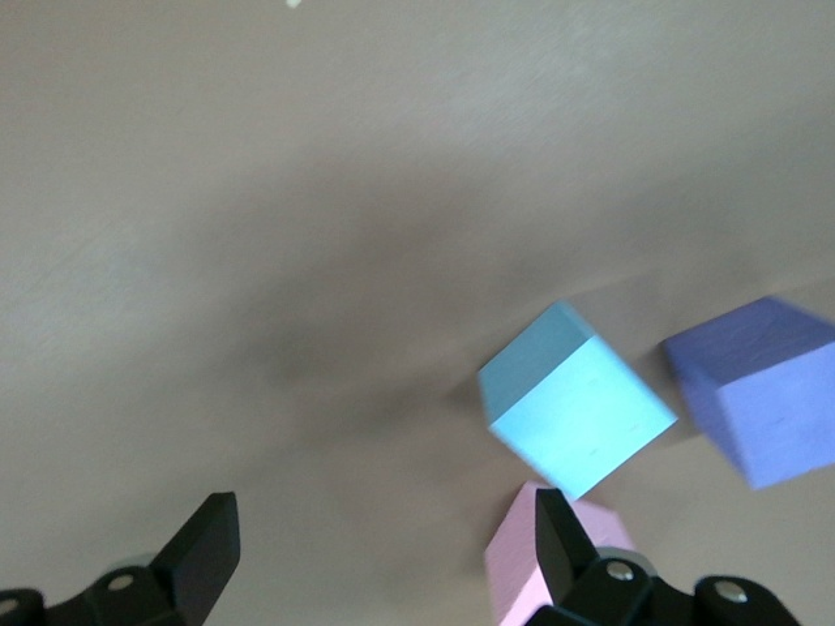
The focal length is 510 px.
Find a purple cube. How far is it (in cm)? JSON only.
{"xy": [765, 390], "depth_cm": 21.8}
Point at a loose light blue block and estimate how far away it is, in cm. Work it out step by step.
Pixel: (574, 401)
Edge pixels: (508, 344), (622, 463)
Size in pixels = √((622 − 508)² + (463 − 344)²) = 165 px
True size ≈ 8.0 cm
Depth = focal length × true size / size in pixels = 510 × 8.0 / 165 = 24.7 cm
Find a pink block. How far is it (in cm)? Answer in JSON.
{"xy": [517, 566], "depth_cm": 27.1}
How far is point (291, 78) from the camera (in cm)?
23.8
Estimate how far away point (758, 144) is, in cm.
24.2
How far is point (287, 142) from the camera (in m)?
0.247
